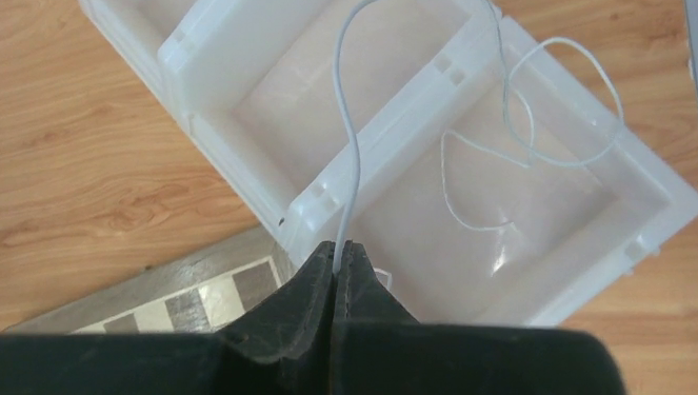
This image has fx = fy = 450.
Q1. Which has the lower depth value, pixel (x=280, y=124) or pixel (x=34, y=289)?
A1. Should be pixel (x=280, y=124).

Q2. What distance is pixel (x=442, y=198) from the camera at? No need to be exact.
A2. The camera is 29 cm from pixel (x=442, y=198).

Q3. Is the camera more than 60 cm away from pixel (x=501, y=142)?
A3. no

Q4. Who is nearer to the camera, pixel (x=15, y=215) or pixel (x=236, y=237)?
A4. It looks like pixel (x=236, y=237) is nearer.

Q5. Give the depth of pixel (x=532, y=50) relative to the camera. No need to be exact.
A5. Roughly 20 cm from the viewpoint.

